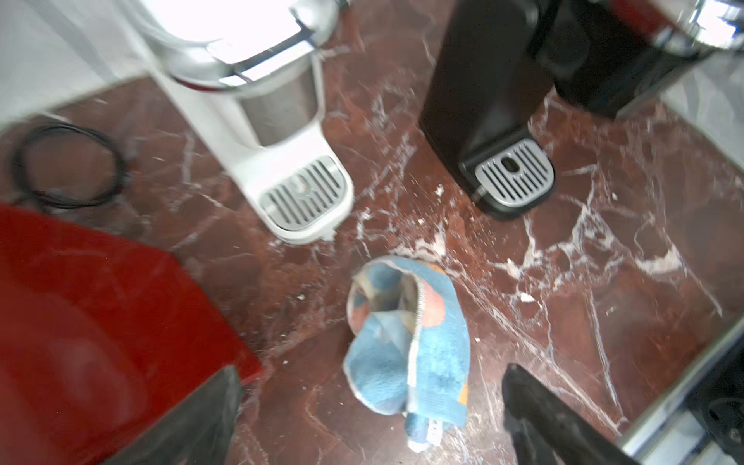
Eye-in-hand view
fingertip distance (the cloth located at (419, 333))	115 millimeters
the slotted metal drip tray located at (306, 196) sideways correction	77 millimeters to the left
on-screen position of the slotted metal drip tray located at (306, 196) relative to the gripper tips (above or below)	above
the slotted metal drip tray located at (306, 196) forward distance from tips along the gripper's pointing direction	238 millimeters
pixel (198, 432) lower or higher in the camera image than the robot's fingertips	lower
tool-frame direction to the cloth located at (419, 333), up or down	down
